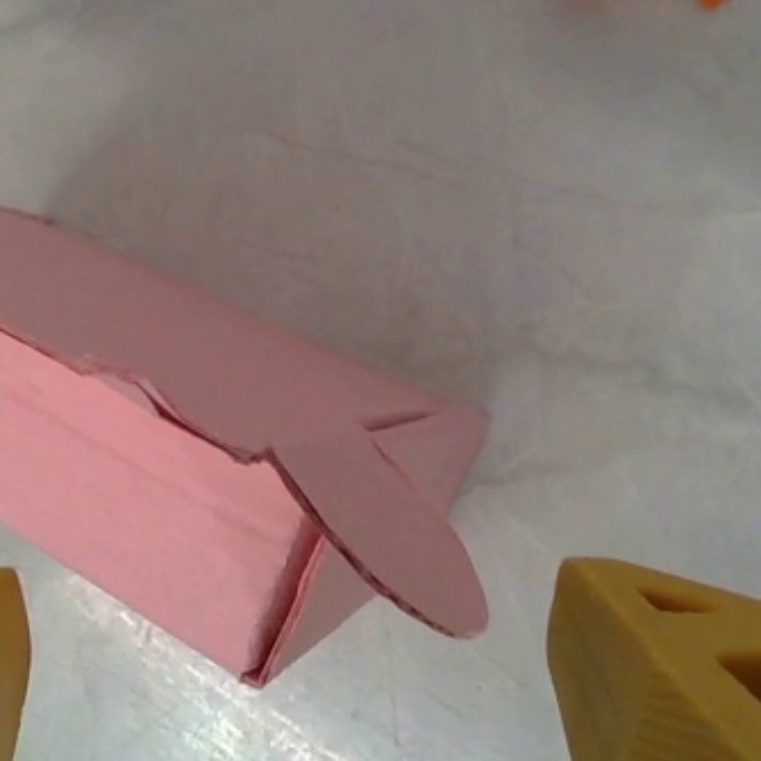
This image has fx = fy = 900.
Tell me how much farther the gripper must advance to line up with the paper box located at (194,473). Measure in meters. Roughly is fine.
0.05 m

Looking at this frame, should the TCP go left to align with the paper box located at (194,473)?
Yes

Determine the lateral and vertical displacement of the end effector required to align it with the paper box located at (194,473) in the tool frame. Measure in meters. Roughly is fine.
0.01 m left; 0.02 m down

